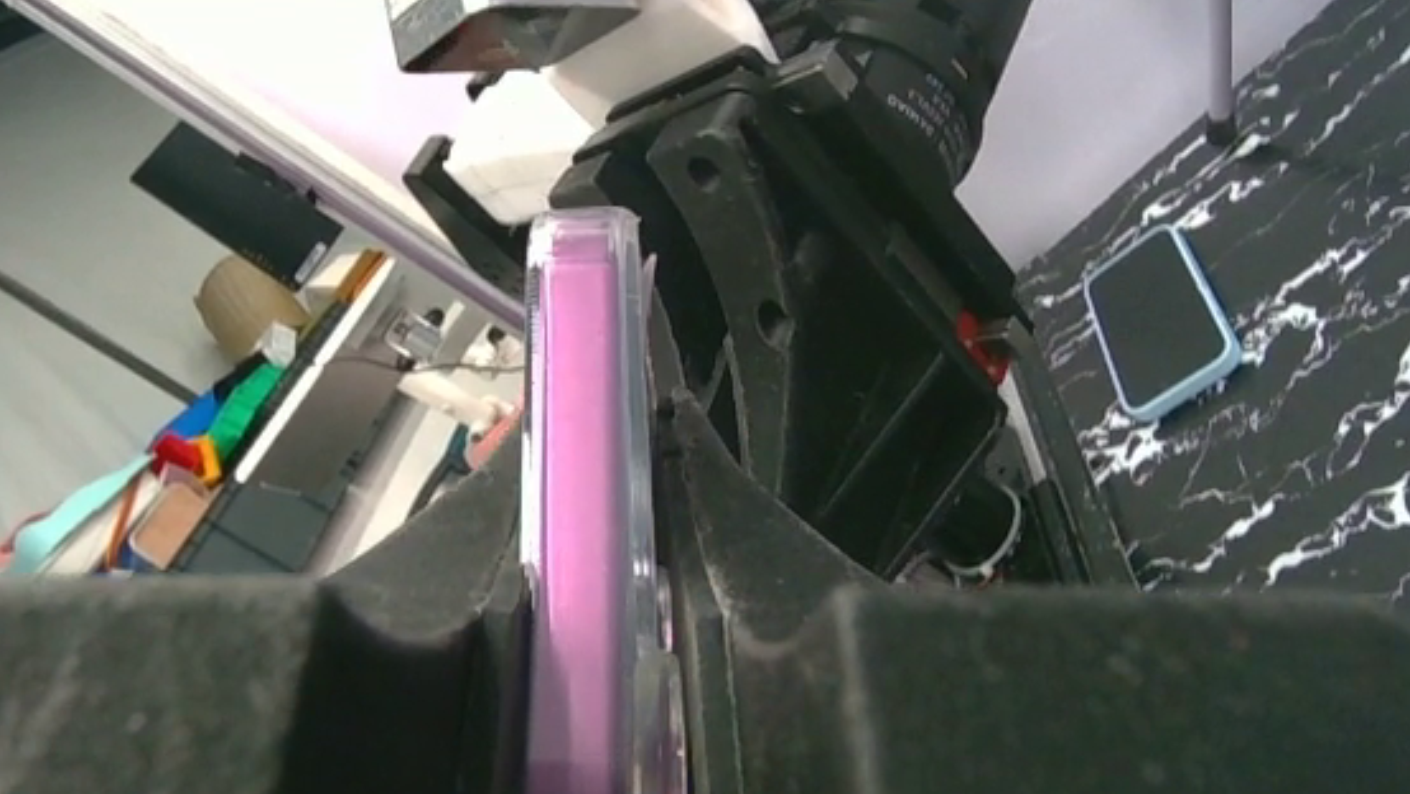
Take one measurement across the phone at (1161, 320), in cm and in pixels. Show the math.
Physical size ≈ 7.6 cm
Opposite edges: (1104, 351), (1212, 294)
Size in the image = √((1212 − 1104)² + (351 − 294)²) = 122 px
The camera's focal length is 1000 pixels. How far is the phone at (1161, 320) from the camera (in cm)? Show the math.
Distance from the camera = focal length × physical size ÷ size in the image = 1000 × 7.6 ÷ 122 = 62.3 cm
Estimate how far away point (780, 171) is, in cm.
19.8
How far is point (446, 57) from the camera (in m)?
0.21
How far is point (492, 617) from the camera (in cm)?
6.8
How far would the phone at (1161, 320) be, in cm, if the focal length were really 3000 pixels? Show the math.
Distance from the camera = focal length × physical size ÷ size in the image = 3000 × 7.6 ÷ 122 = 186.9 cm
